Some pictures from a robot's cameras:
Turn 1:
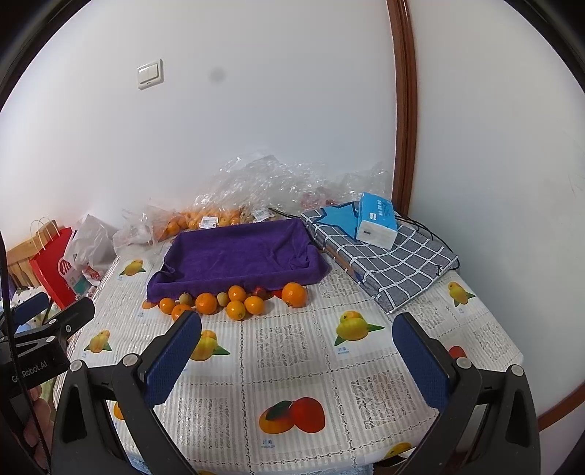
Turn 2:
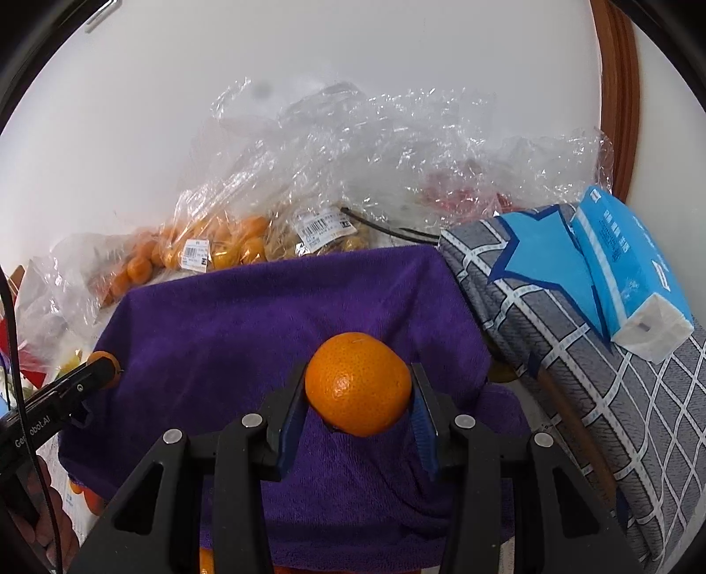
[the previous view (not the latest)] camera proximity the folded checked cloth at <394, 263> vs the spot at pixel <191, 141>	folded checked cloth at <394, 263>
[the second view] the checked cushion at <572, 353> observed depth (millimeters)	113
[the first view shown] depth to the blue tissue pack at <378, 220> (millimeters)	468
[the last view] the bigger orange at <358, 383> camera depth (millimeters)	91
